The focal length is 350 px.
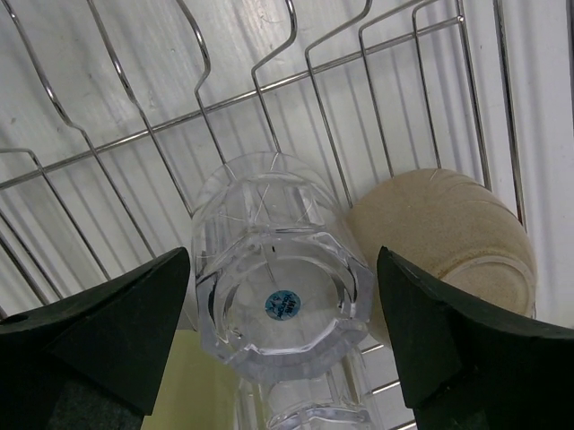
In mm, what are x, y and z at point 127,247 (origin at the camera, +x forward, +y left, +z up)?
(228, 108, -22)

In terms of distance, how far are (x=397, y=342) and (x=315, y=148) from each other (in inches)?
5.37

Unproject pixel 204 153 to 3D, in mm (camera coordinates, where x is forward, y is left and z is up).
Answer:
(216, 55, 37)

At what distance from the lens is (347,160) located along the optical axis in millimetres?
229

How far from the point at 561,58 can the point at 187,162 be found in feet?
0.823

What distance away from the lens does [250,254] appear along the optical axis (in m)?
0.119

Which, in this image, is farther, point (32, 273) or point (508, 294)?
point (32, 273)

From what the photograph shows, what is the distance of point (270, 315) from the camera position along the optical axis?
0.130 meters

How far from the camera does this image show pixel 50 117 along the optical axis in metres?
0.199

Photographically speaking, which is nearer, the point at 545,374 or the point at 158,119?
the point at 545,374

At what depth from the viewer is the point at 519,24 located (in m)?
0.218

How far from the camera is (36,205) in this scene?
213 mm

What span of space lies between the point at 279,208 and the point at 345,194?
0.361ft

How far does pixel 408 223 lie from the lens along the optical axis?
176mm

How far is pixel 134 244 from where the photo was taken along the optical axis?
8.97 inches

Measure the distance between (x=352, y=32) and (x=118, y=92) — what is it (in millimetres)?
139

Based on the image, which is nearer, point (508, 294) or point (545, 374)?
point (545, 374)

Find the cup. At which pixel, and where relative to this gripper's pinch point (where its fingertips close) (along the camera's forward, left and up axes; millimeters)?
(280, 270), offset (-26, -1, -1)
